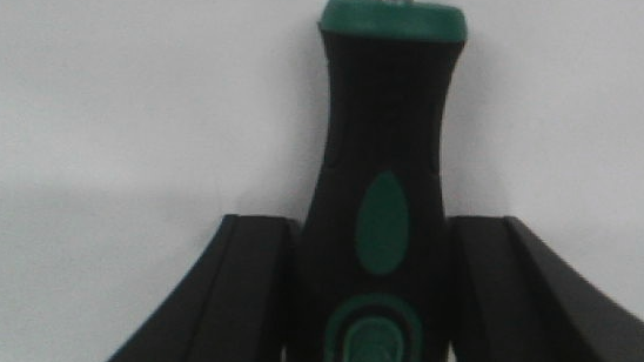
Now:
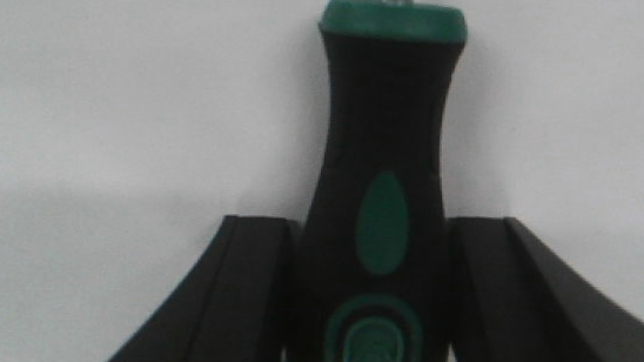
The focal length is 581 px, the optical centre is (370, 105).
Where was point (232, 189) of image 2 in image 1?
[230, 188]
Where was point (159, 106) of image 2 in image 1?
[157, 105]
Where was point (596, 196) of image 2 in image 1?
[596, 195]
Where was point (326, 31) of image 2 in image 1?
[325, 30]
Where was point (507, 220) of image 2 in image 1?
[507, 219]
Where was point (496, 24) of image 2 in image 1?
[496, 22]
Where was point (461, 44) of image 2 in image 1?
[461, 43]
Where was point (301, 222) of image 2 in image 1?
[301, 222]
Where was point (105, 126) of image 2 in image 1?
[103, 125]
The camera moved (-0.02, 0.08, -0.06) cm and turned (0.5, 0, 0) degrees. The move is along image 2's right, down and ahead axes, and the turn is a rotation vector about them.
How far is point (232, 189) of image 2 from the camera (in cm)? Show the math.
Match in image 1: (230, 188)
Lens distortion: small
With the camera's turn undone = (230, 188) rotated by (-0.5, 0, 0) degrees = (230, 193)
Shift in y = 193 - 189 = 4 px, too small to triangulate
Depth by eye ≈ 13.2 cm
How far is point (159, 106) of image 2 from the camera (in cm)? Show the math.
Match in image 1: (157, 105)
Lens distortion: small
With the camera's turn undone = (157, 105) rotated by (-0.5, 0, 0) degrees = (157, 110)
Shift in y = 110 - 106 = 4 px, too small to triangulate
Depth by eye ≈ 12.7 cm
